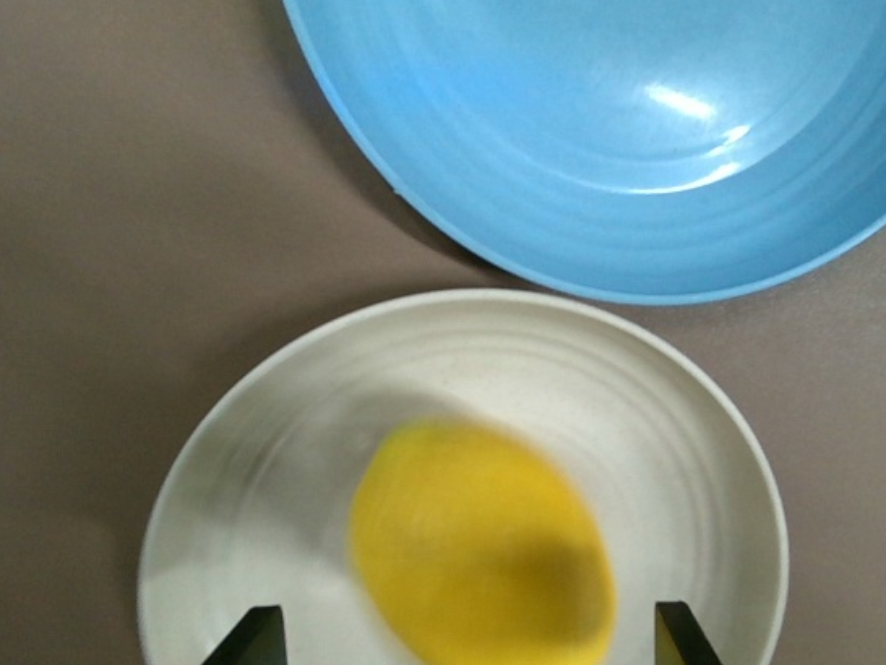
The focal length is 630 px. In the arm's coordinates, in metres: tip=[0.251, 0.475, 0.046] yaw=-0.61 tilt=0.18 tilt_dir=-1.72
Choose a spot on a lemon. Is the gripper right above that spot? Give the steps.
Lemon: pixel (486, 560)
Where the gripper would land: (469, 540)
Offset right in the picture ≈ 0.005 m
Offset up in the picture ≈ -0.007 m
Picture right, in the arm's axes = (cos(yaw), sin(yaw)) = (cos(-0.61), sin(-0.61)) = (0.820, -0.573)
Picture up, in the arm's axes = (-sin(yaw), cos(yaw)) = (0.573, 0.820)
Move = offset right · picture right + offset up · picture up = 0.005 · (0.820, -0.573) + (-0.007) · (0.573, 0.820) = (0.000, -0.009) m
Target = tip + move = (0.251, 0.475) + (0.000, -0.009) = (0.251, 0.466) m
Distance to move = √(0.000² + (-0.009)²) = 0.009 m
Lined up (within 0.02 m)? 0.009 < 0.02, so yes
